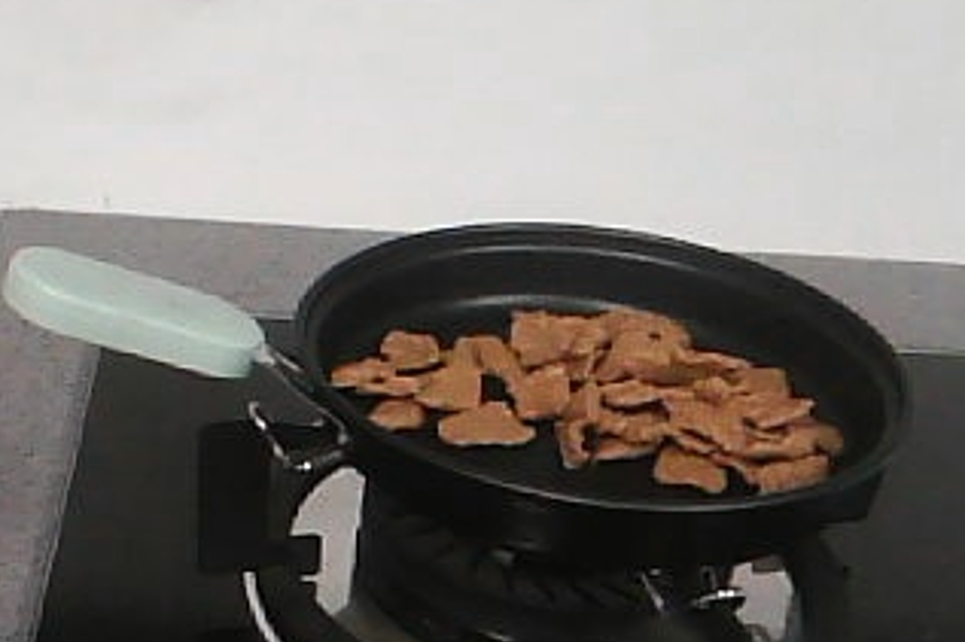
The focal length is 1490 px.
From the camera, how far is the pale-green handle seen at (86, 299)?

13.7 inches

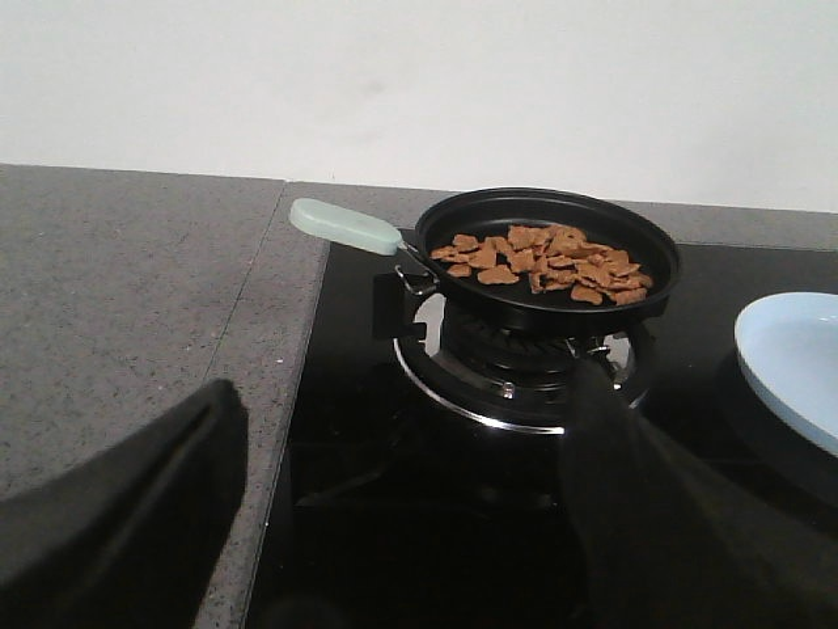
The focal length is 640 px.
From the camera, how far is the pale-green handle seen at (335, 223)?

13.7 inches

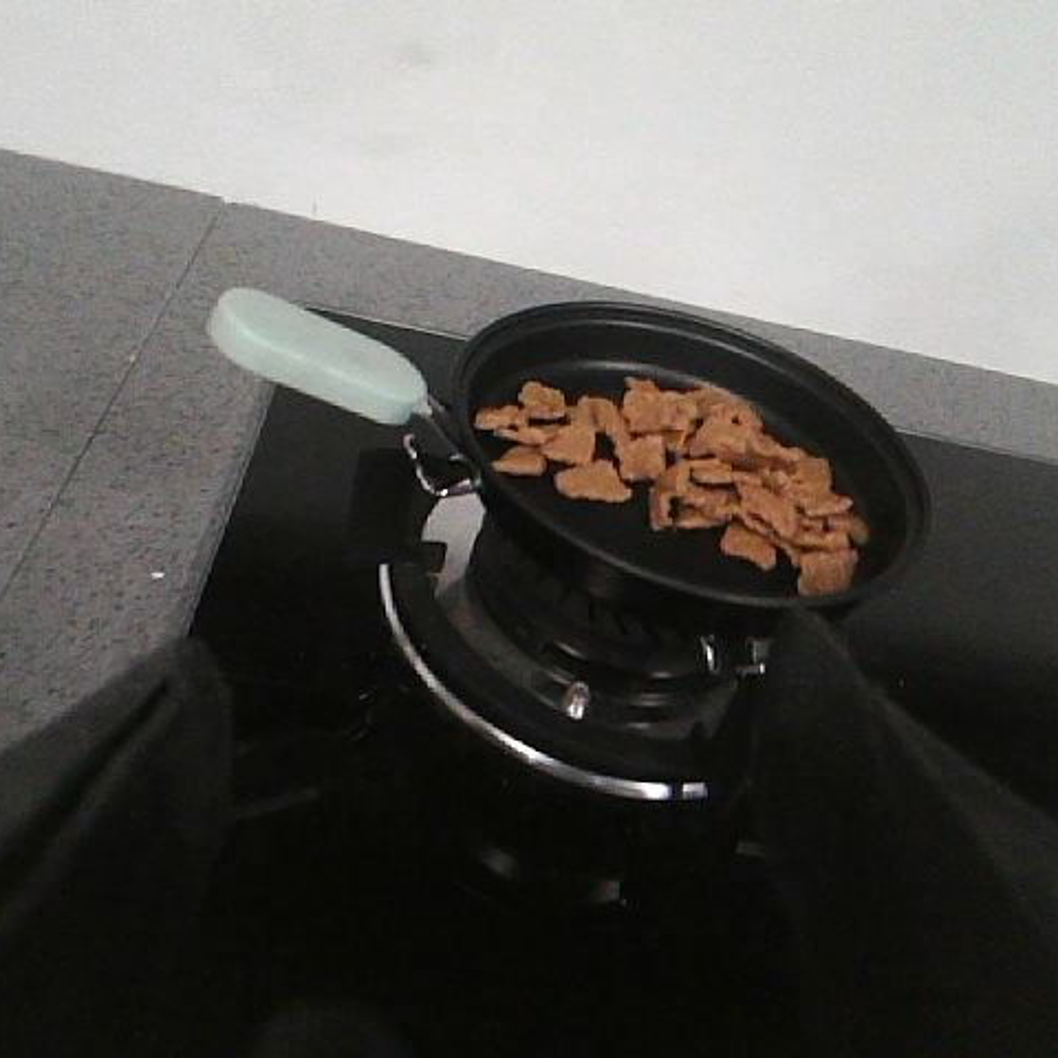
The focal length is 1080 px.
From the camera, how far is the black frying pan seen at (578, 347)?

16.4 inches

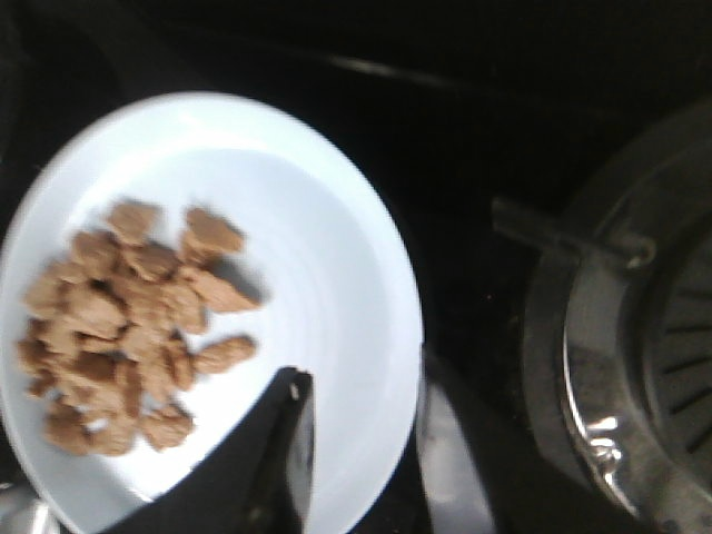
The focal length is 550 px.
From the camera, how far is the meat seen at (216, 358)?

8.8 inches

